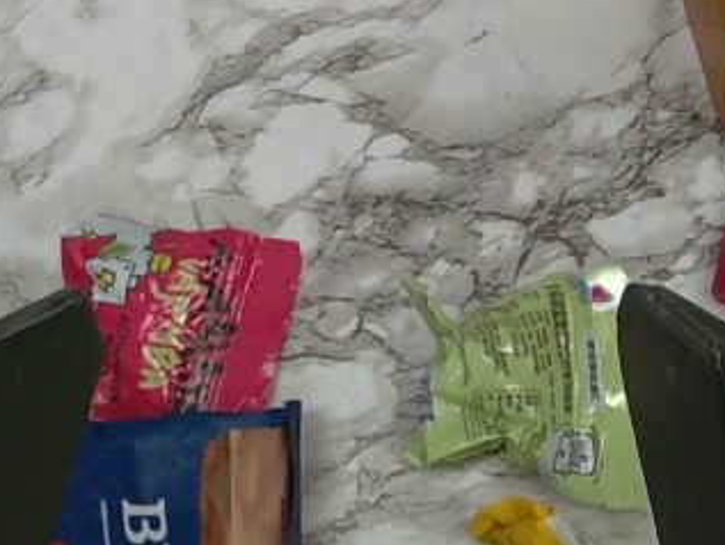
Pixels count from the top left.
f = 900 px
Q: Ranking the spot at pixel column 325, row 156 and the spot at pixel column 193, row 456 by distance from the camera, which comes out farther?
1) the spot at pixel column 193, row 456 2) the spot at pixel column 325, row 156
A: 2) the spot at pixel column 325, row 156
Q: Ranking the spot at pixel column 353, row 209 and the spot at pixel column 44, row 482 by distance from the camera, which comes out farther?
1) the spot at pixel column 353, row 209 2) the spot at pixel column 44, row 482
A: 1) the spot at pixel column 353, row 209
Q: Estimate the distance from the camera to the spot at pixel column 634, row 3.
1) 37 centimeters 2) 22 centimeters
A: 1) 37 centimeters
